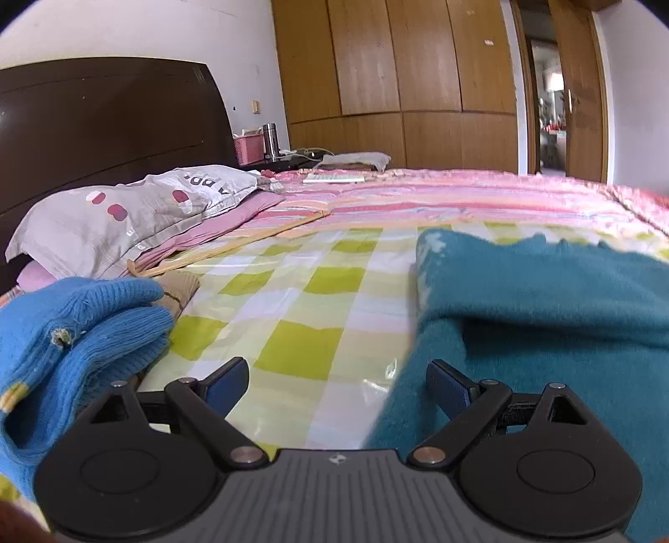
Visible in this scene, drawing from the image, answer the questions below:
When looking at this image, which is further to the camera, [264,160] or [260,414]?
[264,160]

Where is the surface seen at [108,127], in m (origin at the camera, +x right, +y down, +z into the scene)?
(-0.667, -0.477, 0.634)

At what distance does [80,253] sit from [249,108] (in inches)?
64.52

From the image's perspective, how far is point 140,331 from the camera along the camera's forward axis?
0.628 ft

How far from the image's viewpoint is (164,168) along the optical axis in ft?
2.872

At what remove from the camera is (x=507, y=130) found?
5.624 feet

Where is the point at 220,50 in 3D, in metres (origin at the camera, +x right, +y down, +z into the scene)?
(-0.623, -1.287, 1.221)

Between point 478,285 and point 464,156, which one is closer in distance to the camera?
point 478,285

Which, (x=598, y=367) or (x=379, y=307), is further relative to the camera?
(x=379, y=307)

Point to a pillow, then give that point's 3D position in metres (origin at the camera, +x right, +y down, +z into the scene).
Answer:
(126, 213), at (-0.341, -0.123, 0.409)

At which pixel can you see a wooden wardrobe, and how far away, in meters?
[397, 63], 1.662 meters

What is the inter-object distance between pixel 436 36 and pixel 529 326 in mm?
2232

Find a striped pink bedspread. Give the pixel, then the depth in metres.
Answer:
[460, 192], 0.686 metres

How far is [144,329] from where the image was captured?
0.196m

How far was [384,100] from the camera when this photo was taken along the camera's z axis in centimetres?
182.2

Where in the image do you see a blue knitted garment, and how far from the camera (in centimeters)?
[84,326], 14.7 centimeters

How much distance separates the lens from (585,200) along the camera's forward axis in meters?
0.586

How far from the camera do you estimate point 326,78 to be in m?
1.829

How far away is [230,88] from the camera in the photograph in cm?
137.5

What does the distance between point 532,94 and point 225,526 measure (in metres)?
3.124

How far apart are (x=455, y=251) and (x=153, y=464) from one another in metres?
0.258
